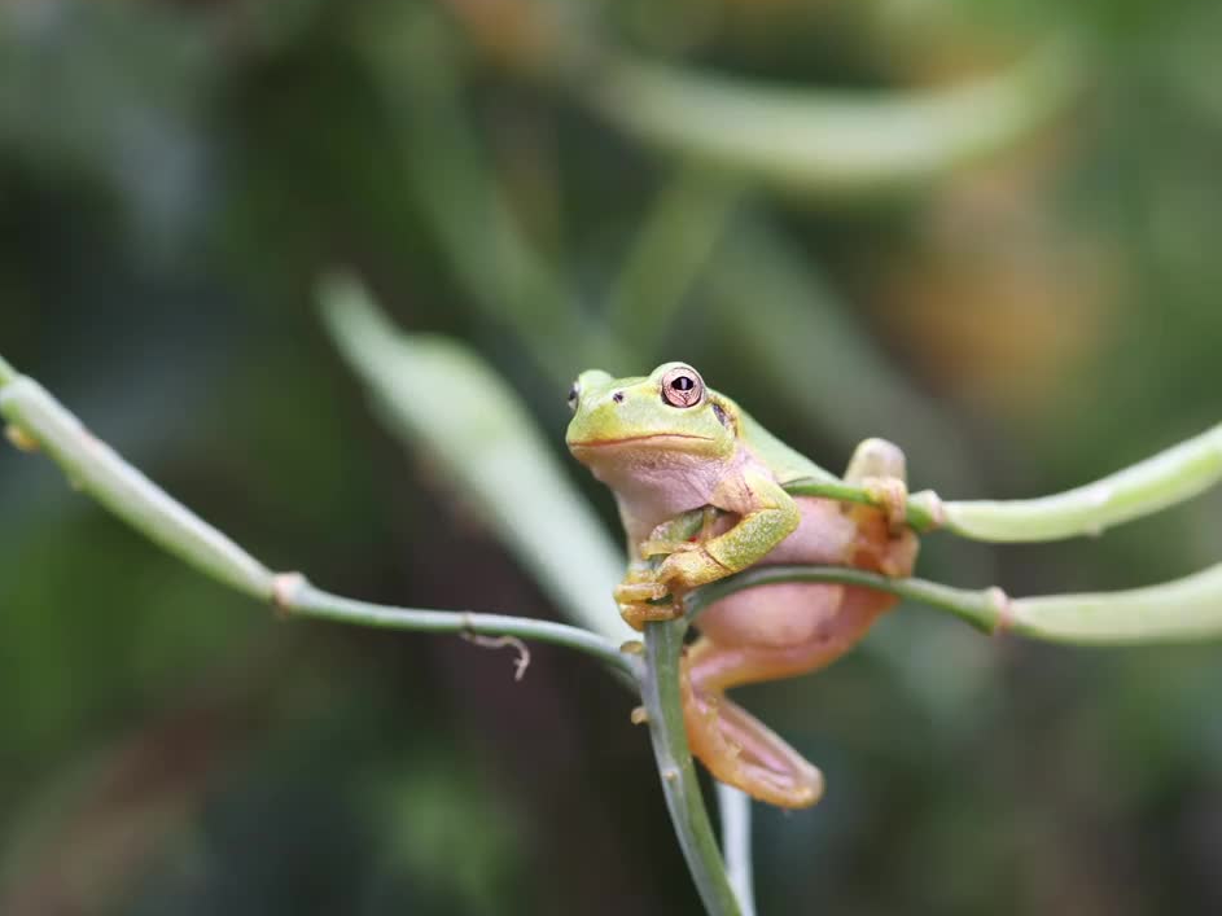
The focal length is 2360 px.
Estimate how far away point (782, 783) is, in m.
0.153
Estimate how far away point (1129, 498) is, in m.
0.146
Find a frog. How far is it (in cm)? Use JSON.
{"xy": [735, 534], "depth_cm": 13.9}
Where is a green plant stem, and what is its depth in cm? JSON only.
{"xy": [210, 539], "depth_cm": 15.2}
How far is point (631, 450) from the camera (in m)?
0.143
